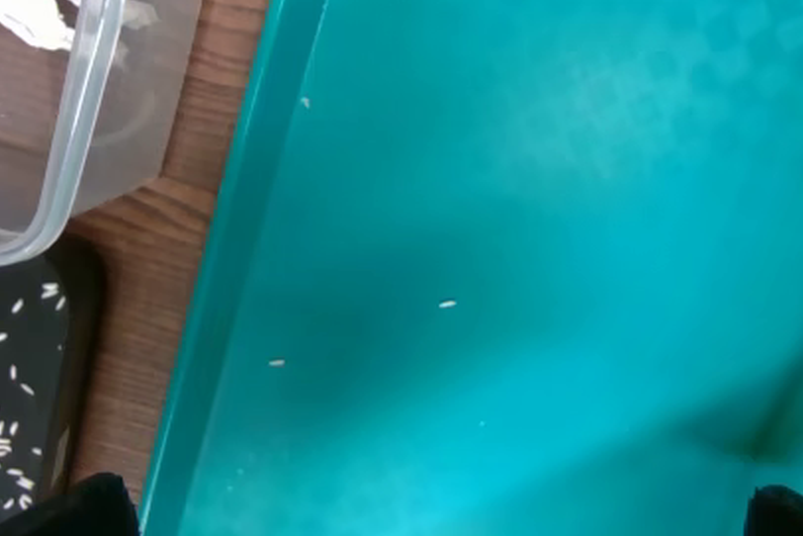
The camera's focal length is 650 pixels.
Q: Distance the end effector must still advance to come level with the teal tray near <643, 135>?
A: about 18.1 centimeters
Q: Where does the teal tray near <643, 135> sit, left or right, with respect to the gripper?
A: right
